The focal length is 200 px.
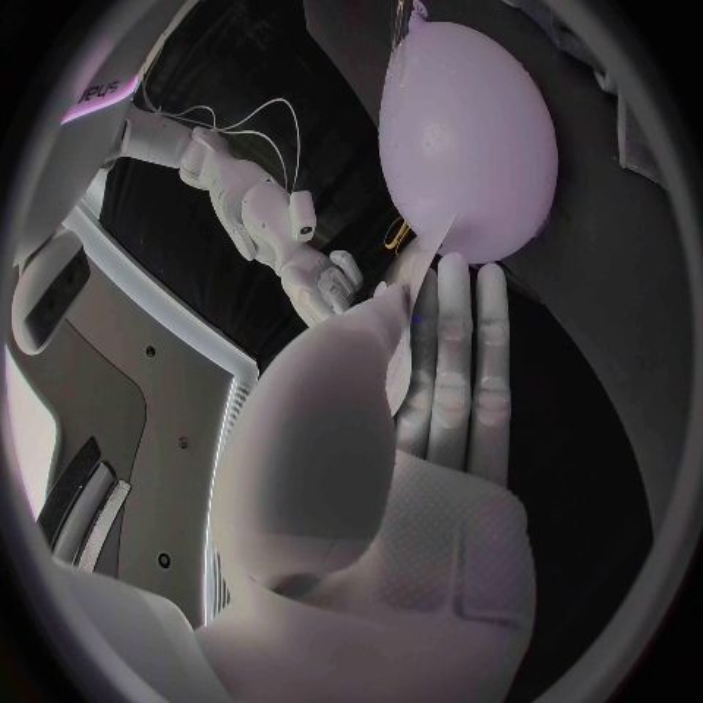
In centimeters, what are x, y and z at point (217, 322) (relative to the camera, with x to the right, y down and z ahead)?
(-117.4, -20.0, 148.4)

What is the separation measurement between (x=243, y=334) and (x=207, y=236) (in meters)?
0.749

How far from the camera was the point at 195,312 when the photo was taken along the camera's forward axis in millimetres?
1372

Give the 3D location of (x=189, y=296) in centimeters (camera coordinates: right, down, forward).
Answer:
(-133.6, -36.2, 128.1)

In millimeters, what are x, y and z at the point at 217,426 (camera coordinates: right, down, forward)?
(-1026, 457, 1262)

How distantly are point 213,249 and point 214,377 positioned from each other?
2.616ft

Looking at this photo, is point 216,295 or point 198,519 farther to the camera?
point 216,295

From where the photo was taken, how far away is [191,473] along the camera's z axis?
96.8 centimetres

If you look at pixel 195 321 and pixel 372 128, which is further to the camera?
pixel 195 321

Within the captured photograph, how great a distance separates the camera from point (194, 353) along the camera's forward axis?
1.280 meters

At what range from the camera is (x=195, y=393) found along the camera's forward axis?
1197 millimetres

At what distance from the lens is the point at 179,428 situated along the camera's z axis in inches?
39.82

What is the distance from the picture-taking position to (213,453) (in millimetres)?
1156

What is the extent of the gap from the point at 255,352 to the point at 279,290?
656 mm

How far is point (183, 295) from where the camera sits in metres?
1.265

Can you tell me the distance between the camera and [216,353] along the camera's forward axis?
145.0 cm

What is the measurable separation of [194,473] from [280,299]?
3.832 ft

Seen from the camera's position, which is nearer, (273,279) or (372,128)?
(372,128)

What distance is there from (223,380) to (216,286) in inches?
24.05

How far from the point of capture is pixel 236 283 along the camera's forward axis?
126.0cm

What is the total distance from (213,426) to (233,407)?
8.88 inches
